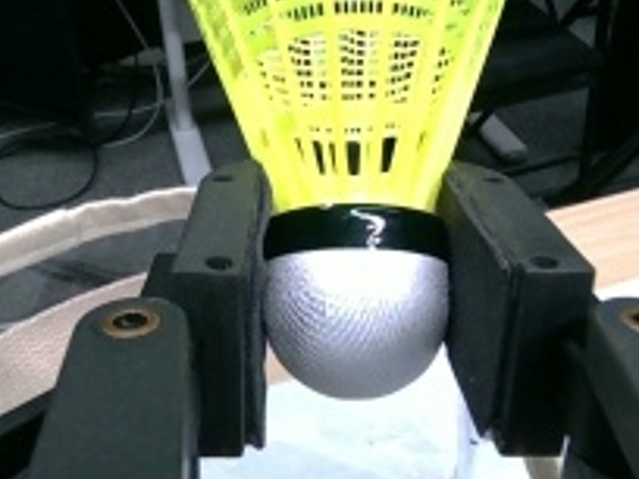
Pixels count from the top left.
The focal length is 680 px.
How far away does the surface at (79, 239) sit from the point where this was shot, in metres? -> Around 0.200 m.
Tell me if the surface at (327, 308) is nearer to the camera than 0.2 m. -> Yes.
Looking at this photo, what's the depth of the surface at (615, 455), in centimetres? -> Around 7.4 cm.
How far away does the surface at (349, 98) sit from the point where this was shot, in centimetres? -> Around 9.9 cm.
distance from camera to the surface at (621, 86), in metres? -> Around 1.427 m.
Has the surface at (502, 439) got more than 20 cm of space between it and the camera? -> No.
